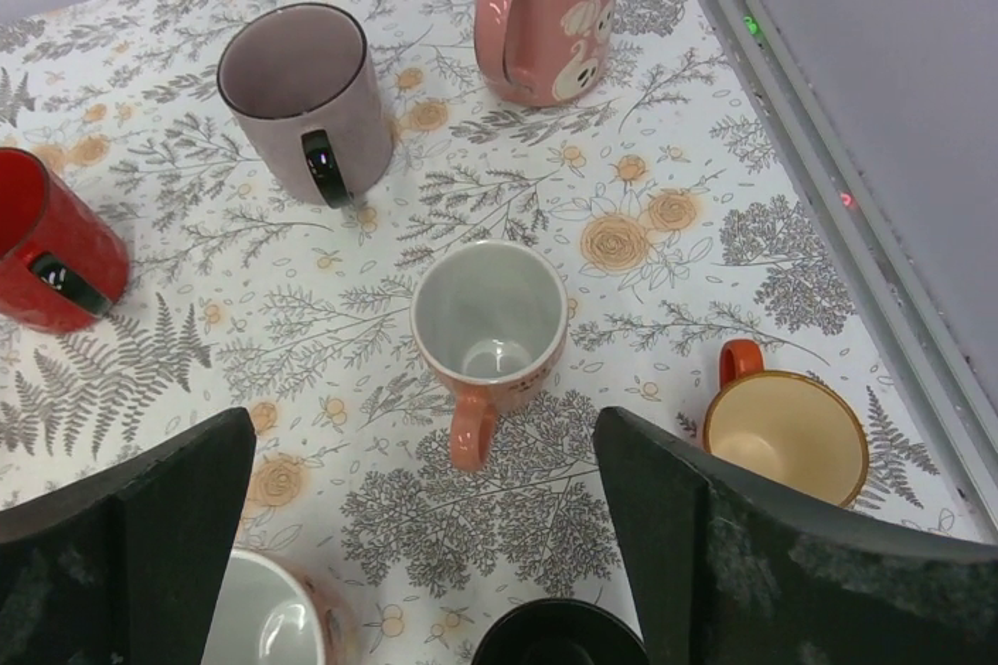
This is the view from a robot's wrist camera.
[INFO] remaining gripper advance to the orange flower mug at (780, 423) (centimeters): 7
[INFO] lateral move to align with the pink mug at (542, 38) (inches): right by 3
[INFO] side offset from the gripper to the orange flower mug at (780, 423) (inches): right by 6
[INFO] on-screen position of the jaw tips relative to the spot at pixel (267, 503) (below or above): above
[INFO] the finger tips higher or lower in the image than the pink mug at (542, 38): lower
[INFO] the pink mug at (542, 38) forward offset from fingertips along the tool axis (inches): 11
